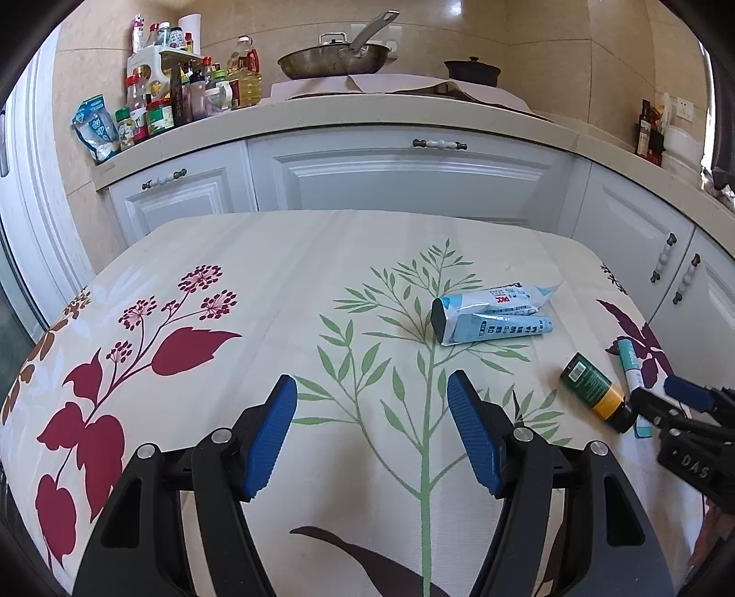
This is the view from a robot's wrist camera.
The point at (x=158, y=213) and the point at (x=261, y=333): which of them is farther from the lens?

point at (x=158, y=213)

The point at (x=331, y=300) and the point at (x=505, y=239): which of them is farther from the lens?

point at (x=505, y=239)

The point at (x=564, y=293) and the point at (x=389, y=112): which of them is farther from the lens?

point at (x=389, y=112)

